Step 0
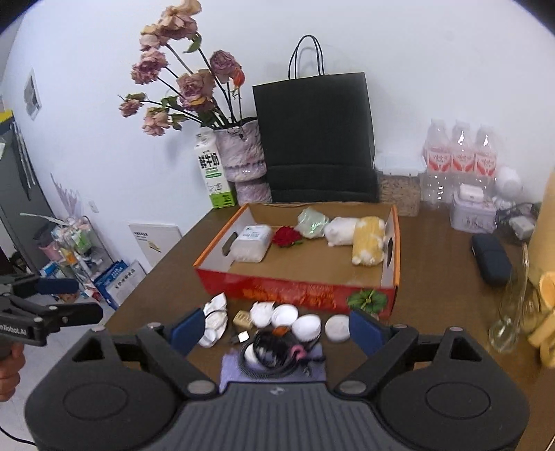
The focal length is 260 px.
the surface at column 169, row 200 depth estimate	101.7 cm
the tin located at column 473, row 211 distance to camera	42.9 cm
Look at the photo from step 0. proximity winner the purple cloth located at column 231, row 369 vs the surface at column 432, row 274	The purple cloth located at column 231, row 369
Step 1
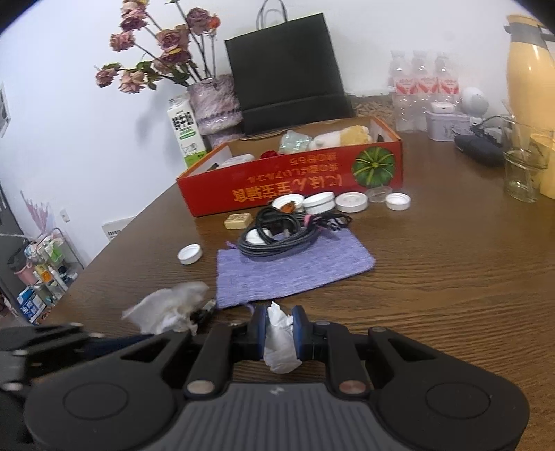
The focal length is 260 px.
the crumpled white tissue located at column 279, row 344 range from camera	12.6 cm
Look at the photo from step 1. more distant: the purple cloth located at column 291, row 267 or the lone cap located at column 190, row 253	The lone cap
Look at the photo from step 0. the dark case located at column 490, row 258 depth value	35.2 cm
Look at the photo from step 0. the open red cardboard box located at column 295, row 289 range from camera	37.6 cm
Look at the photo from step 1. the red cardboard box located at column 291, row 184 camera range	34.3 cm
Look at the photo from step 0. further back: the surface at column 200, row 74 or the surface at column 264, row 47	The surface at column 264, row 47
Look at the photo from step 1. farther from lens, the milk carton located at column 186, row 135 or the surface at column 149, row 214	The milk carton located at column 186, row 135
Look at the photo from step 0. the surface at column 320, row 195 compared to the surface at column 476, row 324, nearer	The surface at column 476, row 324
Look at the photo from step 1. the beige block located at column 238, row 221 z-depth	33.3 cm
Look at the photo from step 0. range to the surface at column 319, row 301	37.7 cm
